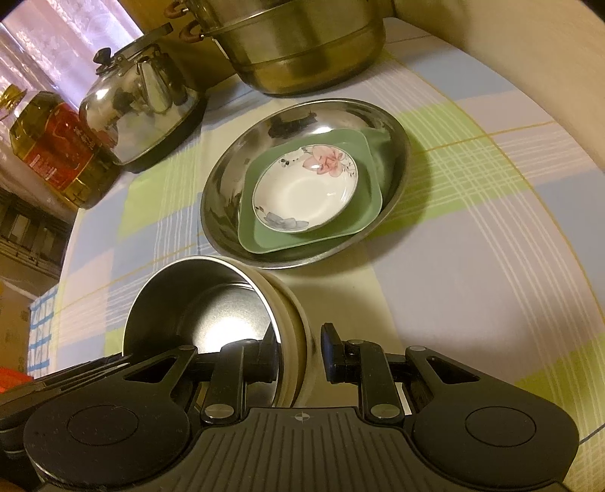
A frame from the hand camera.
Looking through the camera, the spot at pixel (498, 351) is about one hundred fifty-eight millimetres away.
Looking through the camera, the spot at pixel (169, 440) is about forty-four millimetres away.
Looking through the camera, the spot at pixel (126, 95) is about three hundred thirty-nine millimetres away.
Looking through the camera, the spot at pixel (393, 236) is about two hundred twenty-eight millimetres away.
